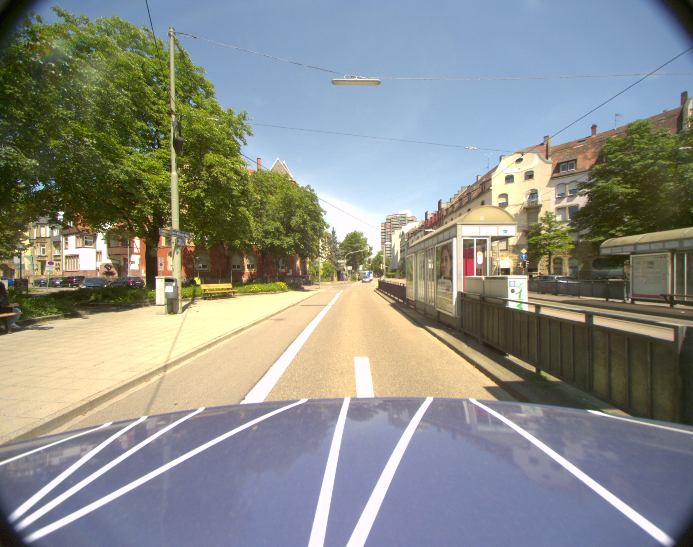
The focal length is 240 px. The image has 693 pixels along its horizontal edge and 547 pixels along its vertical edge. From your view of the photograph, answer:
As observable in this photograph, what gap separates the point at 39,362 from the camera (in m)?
4.35

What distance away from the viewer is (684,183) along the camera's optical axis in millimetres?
14813

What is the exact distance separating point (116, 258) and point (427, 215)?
7305 centimetres

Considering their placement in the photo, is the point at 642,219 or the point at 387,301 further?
the point at 642,219

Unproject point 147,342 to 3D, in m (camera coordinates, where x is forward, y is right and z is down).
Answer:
(5.74, -4.72, 1.55)

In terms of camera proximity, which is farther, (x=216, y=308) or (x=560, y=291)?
(x=560, y=291)

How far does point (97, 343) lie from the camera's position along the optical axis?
18.0ft

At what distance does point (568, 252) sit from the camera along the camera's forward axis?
110ft

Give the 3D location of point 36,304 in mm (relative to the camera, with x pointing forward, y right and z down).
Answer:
(7976, -10211, 937)

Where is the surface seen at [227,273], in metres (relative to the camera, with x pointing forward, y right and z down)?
(31.30, -15.46, -0.37)

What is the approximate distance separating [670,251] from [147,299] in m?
20.1

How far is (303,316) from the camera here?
390 inches

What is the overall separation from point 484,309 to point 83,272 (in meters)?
59.1

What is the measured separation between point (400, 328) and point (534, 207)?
39.9 m

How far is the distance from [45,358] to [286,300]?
10788mm

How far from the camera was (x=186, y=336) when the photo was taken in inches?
251

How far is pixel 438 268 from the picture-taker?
6.68 m

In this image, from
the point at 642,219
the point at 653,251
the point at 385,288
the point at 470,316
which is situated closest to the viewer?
the point at 470,316

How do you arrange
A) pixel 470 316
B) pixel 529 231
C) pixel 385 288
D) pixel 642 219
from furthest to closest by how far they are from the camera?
pixel 529 231, pixel 642 219, pixel 385 288, pixel 470 316

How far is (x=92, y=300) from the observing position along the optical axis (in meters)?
11.5

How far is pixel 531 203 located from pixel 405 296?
36.3 metres

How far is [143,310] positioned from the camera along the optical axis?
9.94 metres

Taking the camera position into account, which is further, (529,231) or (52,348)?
(529,231)
